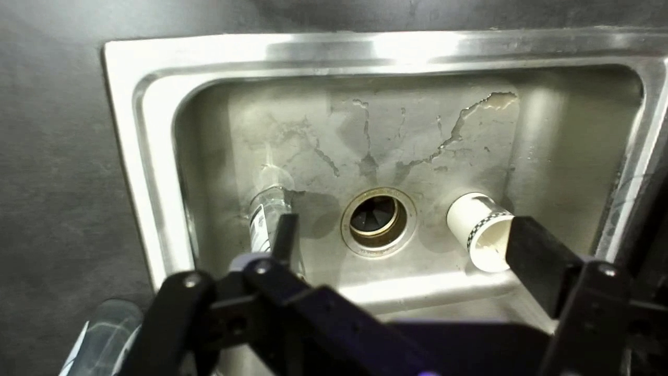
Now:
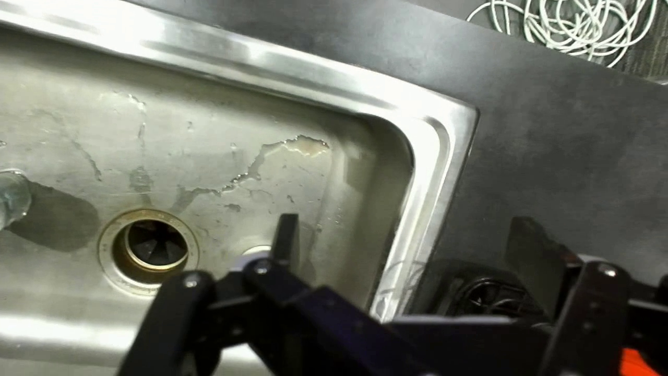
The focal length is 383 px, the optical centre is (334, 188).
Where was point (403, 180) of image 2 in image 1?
[628, 111]
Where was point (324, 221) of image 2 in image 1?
[516, 160]
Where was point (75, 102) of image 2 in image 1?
[315, 117]
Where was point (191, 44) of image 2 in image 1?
[474, 50]
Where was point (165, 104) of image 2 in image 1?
[383, 98]
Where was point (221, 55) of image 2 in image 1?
[496, 51]
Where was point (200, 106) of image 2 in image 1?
[410, 92]
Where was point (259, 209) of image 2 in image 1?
[462, 164]
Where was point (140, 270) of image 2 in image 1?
[365, 238]
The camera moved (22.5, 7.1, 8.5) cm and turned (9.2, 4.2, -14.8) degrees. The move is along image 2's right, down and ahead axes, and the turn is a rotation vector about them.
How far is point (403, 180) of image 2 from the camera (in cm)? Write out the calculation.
Same point in image 1: (628, 111)
Lens distortion: small
Corrected for the turn = (628, 111) rotated by (-9.2, -4.2, 14.8) degrees = (587, 245)
Shift in x = 587 - 403 = 184 px
Pixels from centre = 587 - 334 = 253 px
Depth = (focal length × move right - pixels from centre × move ahead) / shift = (383 × 22.5 - 253 × 8.5) / 184 = (8617.5 - 2150.5) / 184 = 6467 / 184 = 35.1 cm
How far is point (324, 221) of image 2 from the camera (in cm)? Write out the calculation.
Same point in image 1: (516, 160)
Lens distortion: small
Corrected for the turn = (516, 160) rotated by (-9.2, -4.2, 14.8) degrees = (478, 264)
Shift in x = 478 - 324 = 154 px
Pixels from centre = 478 - 334 = 144 px
Depth = (focal length × move right - pixels from centre × move ahead) / shift = (383 × 22.5 - 144 × 8.5) / 154 = (8617.5 - 1224) / 154 = 7393.5 / 154 = 48.0 cm
